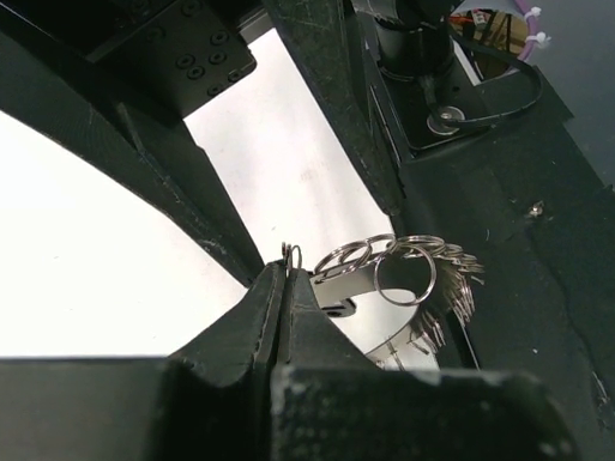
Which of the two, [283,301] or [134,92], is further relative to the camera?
[134,92]

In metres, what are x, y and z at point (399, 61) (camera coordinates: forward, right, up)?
(0.400, 0.079, 0.144)

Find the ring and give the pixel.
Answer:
(408, 270)

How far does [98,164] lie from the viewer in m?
0.134

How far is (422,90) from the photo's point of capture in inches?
16.06

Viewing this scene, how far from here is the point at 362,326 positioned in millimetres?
337

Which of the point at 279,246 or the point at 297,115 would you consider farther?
the point at 297,115

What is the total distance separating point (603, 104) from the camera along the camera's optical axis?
0.368 metres

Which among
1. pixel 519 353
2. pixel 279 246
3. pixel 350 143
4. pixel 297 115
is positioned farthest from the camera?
pixel 297 115

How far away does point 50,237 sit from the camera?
0.465m

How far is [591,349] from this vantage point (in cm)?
29.1

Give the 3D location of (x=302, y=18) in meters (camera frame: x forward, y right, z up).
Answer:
(0.121, -0.001, 0.055)

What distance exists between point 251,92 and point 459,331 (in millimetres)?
311

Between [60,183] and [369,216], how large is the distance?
1.113 feet

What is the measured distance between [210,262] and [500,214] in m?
0.233

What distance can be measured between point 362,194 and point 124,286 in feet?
0.729

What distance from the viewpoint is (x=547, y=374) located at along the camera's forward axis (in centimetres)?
29.2

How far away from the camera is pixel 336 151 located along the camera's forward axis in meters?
0.418
